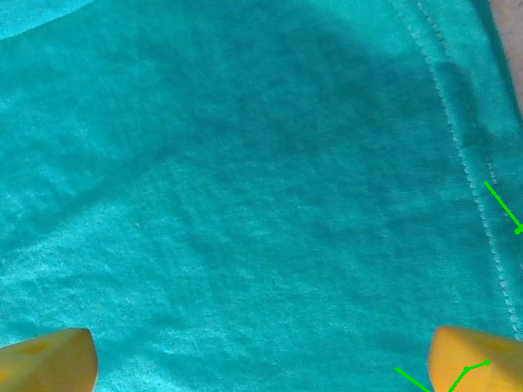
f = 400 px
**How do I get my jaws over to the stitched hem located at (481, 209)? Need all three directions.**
2.6 inches to the right; 0.7 inches up; 1.4 inches forward

